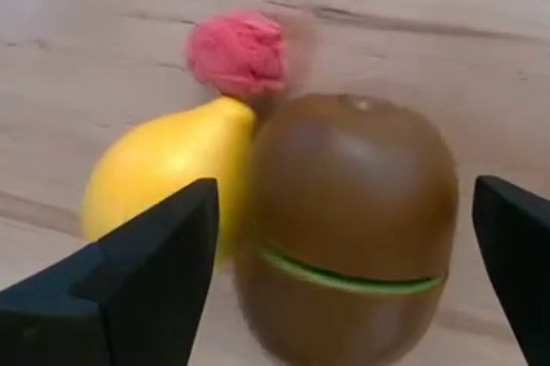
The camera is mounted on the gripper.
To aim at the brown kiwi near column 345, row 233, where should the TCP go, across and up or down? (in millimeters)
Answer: left 2 millimetres, down 2 millimetres
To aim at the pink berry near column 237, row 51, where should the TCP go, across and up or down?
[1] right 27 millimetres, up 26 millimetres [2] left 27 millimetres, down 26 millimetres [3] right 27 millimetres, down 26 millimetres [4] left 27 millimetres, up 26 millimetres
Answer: [4] left 27 millimetres, up 26 millimetres
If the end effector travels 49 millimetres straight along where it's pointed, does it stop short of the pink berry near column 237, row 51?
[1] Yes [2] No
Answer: [2] No
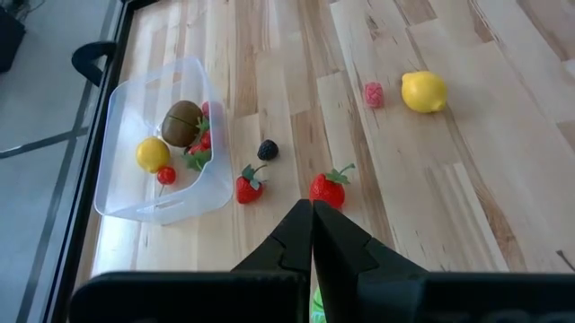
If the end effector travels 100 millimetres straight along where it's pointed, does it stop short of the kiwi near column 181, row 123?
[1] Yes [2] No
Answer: [1] Yes
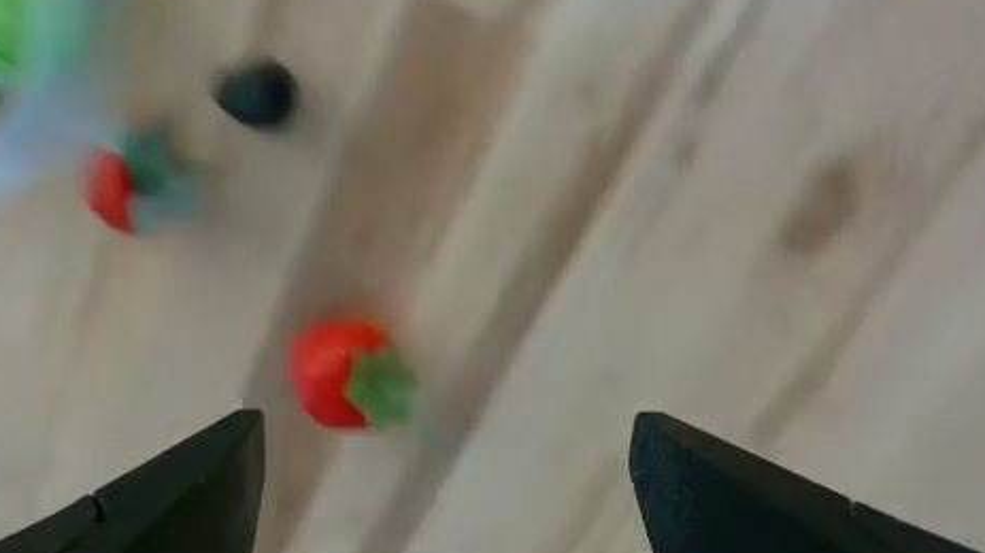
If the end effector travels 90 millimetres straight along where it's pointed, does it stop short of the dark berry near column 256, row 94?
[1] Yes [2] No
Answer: [1] Yes
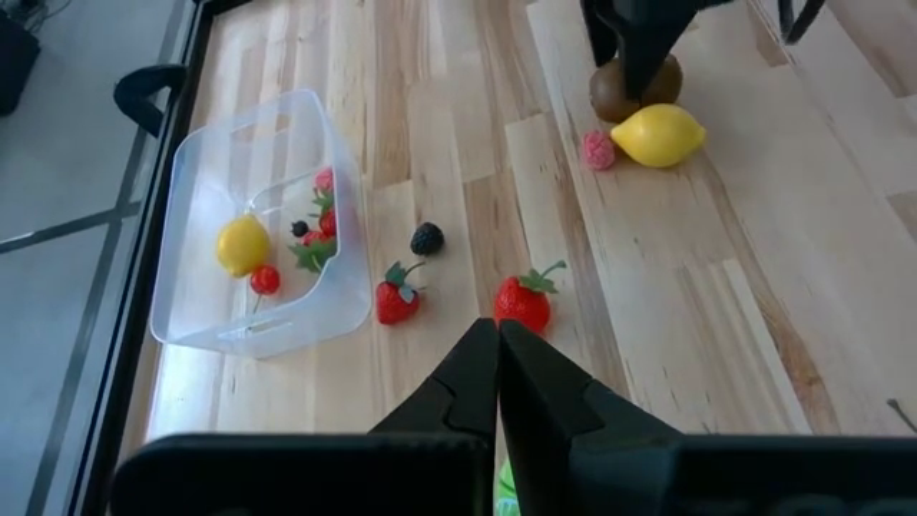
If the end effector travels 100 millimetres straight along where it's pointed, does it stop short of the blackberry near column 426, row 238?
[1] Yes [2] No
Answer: [1] Yes
